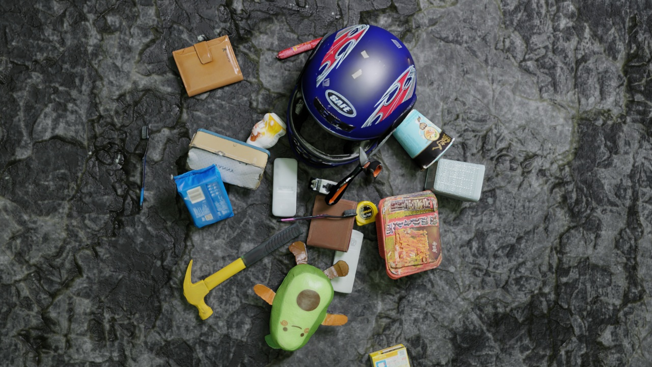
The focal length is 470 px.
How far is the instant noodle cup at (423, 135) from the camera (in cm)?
110.6
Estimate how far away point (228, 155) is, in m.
1.00
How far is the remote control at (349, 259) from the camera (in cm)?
110.9
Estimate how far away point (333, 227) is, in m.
1.07
